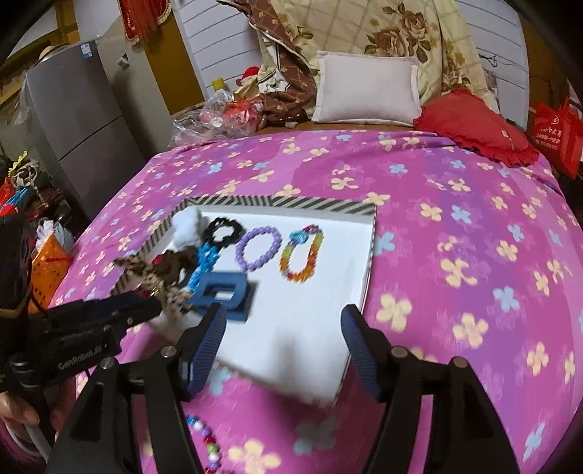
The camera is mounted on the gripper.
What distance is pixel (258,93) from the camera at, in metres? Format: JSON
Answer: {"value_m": 0.796}
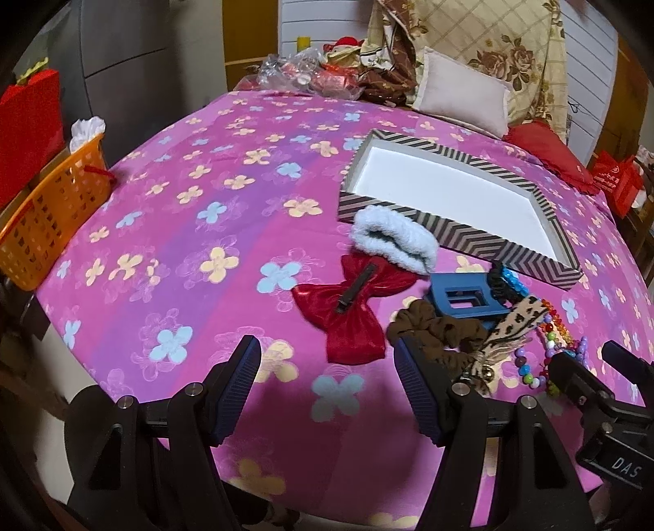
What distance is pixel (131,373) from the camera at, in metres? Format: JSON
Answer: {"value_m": 0.150}
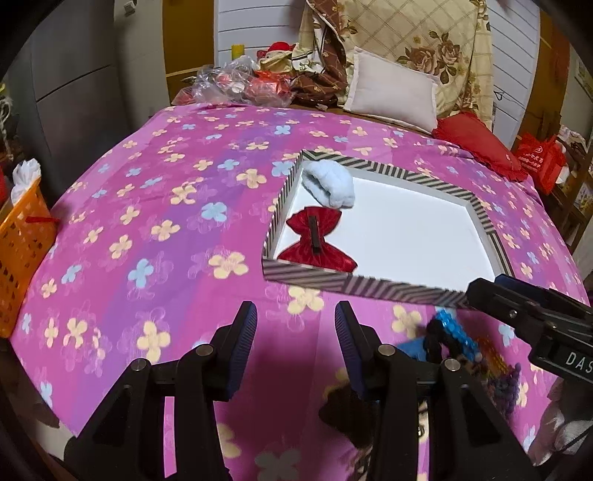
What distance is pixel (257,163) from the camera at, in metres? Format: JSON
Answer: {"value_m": 0.380}
